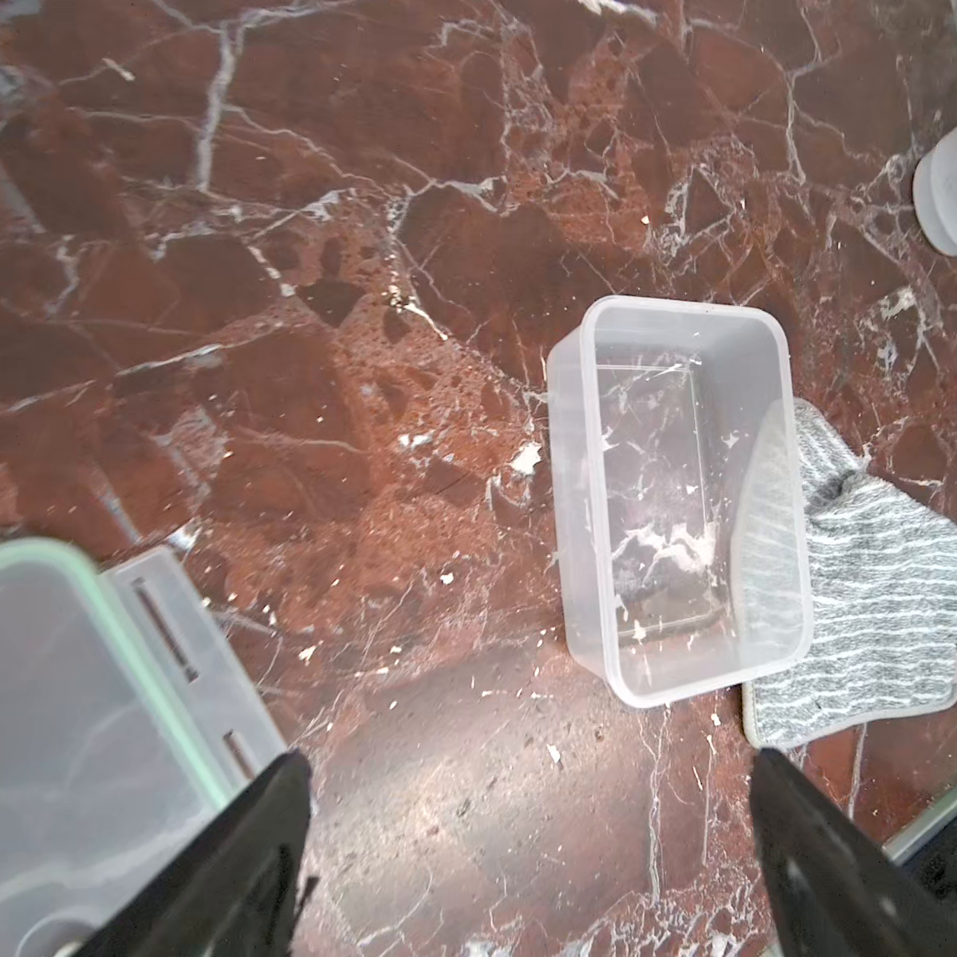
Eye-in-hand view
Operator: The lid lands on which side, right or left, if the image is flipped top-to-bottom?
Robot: left
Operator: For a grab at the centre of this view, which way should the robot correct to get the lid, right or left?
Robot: left
